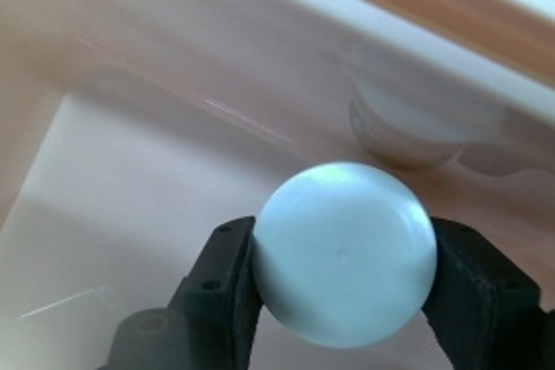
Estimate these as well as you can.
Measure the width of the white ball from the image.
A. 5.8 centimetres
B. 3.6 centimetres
B

